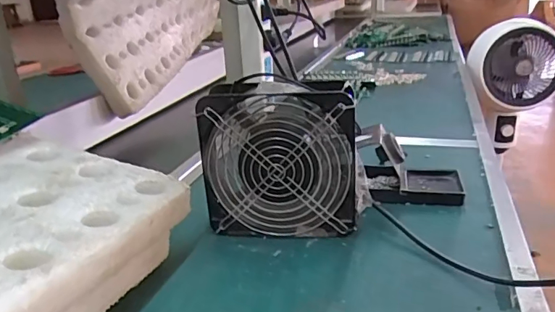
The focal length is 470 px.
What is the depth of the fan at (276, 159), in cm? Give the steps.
Edges: (201, 158), (356, 159)
True size ≈ 15.8 cm
Apparent size = √((356 - 201)² + (159 - 158)²) = 155 px
Depth = focal length · true size / apparent size = 470 · 15.8 / 155 = 47.9 cm
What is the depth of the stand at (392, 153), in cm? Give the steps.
Edges: (355, 137), (463, 203)
True size ≈ 15.0 cm
Apparent size = √((463 - 355)² + (203 - 137)²) = 127 px
Depth = focal length · true size / apparent size = 470 · 15.0 / 127 = 55.5 cm
